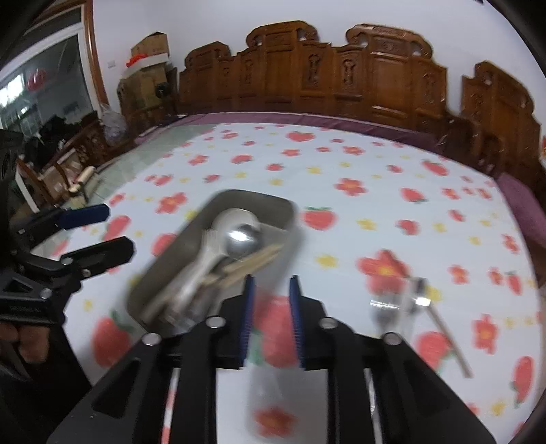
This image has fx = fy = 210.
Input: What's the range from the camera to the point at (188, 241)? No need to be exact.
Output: approximately 0.25 m
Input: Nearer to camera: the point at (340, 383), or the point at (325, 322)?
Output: the point at (340, 383)
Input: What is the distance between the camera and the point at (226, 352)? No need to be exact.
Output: approximately 0.06 m
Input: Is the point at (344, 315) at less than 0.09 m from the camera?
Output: nope
